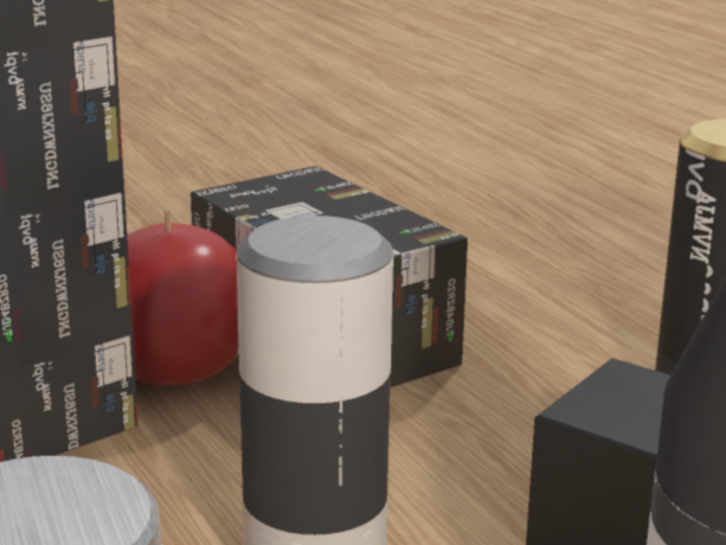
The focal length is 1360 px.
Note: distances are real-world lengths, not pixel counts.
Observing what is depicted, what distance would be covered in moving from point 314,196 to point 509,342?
0.125 m

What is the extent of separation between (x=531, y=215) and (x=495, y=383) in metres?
0.239

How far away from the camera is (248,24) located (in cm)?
137.8

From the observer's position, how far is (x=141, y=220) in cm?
85.2

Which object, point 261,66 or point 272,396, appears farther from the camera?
point 261,66

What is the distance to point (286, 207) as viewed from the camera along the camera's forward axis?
679mm

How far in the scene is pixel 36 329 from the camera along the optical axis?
1.834ft

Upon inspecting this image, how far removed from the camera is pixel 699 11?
57.56 inches

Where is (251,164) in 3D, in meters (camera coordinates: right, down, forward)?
(-0.079, -0.077, 0.960)

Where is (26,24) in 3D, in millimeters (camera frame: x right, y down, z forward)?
(-128, -94, 515)

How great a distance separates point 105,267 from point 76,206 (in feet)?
0.105

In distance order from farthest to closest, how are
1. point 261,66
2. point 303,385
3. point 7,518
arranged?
1. point 261,66
2. point 303,385
3. point 7,518

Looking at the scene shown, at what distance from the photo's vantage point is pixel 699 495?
13.17 inches

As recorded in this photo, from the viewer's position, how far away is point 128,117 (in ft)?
3.488

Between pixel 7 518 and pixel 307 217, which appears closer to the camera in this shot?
pixel 7 518

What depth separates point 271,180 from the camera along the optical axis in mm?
717

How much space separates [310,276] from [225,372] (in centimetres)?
23.5
